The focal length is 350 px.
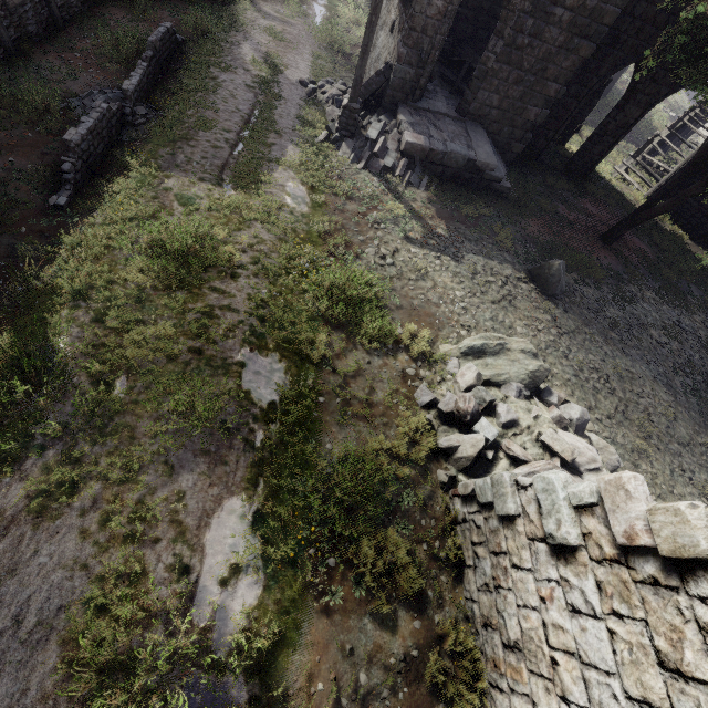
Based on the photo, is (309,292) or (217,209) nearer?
(309,292)

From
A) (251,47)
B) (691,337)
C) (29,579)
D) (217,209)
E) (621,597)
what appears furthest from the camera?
(251,47)

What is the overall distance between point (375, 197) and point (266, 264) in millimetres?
4806

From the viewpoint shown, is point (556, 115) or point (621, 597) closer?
point (621, 597)

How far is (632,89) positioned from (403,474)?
17486 mm

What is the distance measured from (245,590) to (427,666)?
262 centimetres

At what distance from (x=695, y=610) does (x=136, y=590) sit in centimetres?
545

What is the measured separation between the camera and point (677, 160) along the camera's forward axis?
23938 mm

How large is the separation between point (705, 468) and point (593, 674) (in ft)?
27.9

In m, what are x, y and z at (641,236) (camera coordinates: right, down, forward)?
(12.54, -5.15, 15.47)

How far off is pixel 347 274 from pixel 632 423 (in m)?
7.87

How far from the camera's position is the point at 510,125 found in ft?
44.0

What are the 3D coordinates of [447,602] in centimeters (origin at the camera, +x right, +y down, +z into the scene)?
(137, 364, 518)

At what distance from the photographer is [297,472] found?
18.1 ft

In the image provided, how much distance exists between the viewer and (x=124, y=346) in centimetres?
585

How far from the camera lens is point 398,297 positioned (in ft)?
28.1

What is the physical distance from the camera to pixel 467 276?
9883 millimetres

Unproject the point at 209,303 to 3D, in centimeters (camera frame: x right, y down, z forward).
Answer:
(-278, -97, 683)

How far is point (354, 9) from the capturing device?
67.6 feet

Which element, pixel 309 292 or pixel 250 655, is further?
pixel 309 292

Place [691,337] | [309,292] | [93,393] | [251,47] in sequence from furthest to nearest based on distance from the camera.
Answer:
[251,47]
[691,337]
[309,292]
[93,393]

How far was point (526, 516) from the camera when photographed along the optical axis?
4.38 m

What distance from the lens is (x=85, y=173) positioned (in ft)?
25.5
